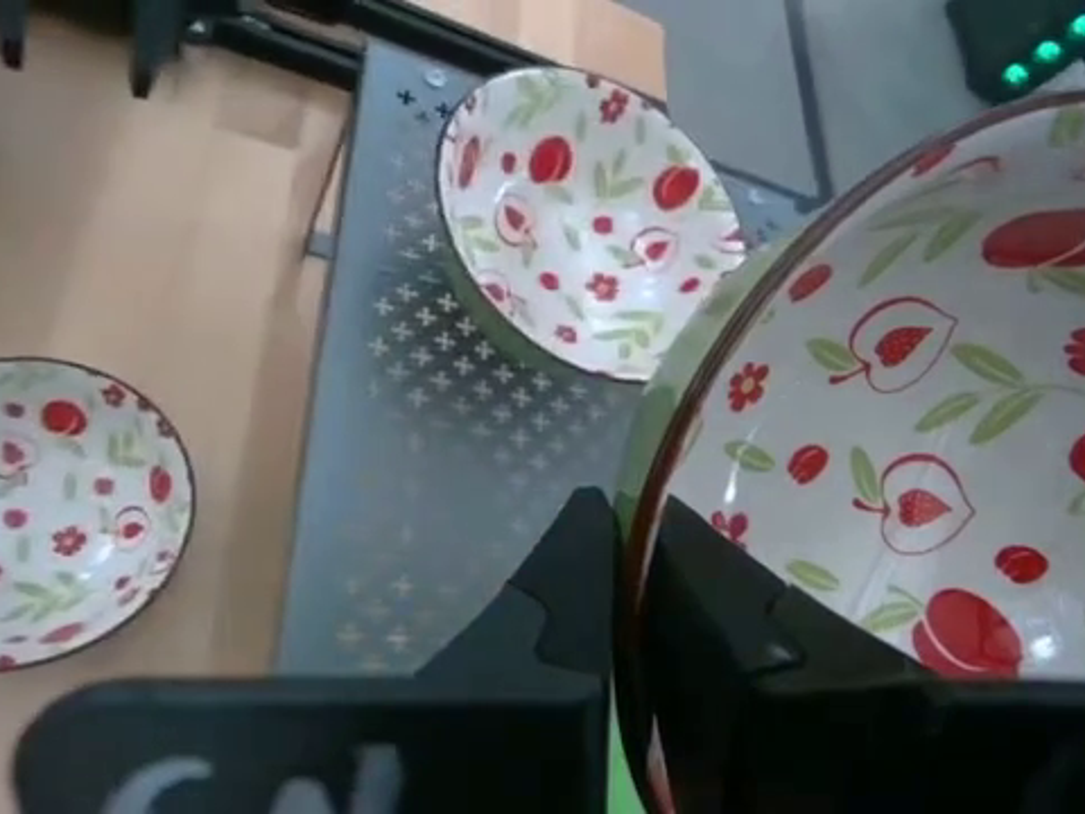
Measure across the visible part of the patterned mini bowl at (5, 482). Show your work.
Physical size ≈ 11.9 cm
Edge pixels: (5, 360), (5, 668)
Apparent size = 668 − 360 = 308 px
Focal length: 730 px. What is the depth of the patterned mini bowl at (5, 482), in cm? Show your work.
Depth = focal length × physical size / apparent size = 730 × 11.9 / 308 = 28.2 cm
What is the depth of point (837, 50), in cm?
237.0
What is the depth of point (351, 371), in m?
0.251
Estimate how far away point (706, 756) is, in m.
0.069
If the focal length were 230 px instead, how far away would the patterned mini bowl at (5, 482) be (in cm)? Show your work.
Depth = focal length × physical size / apparent size = 230 × 11.9 / 308 = 8.9 cm
